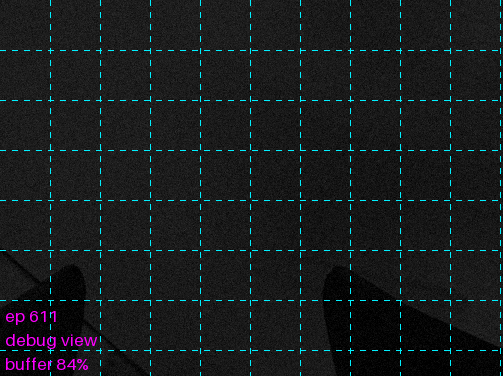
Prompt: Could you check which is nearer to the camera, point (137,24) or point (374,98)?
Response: Point (374,98)

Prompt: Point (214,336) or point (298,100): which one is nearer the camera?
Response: Point (298,100)

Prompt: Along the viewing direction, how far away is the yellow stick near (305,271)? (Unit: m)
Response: 0.290m

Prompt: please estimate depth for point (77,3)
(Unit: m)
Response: 0.325m

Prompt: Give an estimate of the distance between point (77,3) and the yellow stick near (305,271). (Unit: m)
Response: 0.223m

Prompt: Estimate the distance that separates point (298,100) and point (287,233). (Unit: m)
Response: 0.074m

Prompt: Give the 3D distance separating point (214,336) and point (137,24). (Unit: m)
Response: 0.202m

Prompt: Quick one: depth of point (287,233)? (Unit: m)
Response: 0.291m

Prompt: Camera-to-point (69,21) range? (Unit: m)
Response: 0.330m

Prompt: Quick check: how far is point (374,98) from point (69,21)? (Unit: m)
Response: 0.206m

